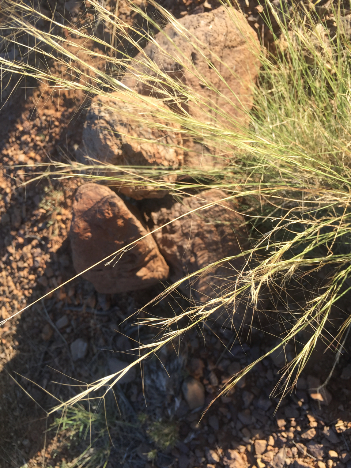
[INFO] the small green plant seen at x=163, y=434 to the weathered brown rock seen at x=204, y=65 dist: 58.7 centimeters.
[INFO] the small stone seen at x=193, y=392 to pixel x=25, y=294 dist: 37.0 centimeters.
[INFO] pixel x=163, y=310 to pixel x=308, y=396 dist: 26.5 centimeters.
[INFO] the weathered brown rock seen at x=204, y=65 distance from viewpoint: 73.8 centimeters.
